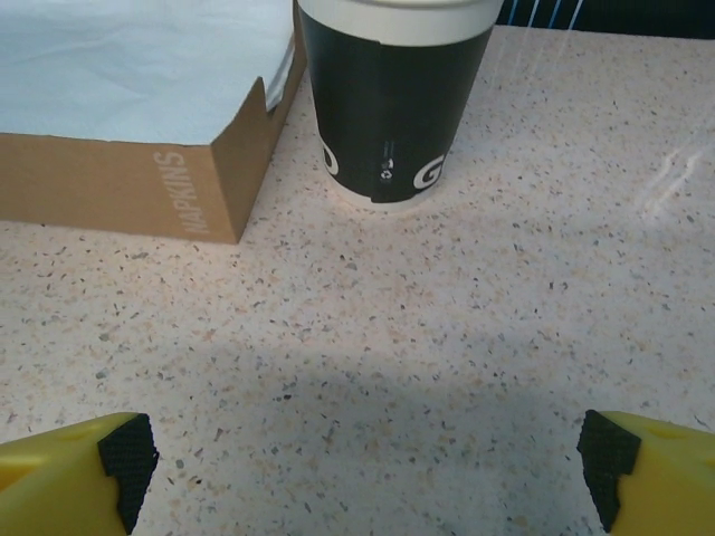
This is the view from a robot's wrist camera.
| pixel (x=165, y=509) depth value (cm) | 14 |
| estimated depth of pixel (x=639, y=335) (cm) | 19 |
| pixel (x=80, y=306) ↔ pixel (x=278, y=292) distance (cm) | 9 |
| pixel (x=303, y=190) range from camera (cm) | 24 |
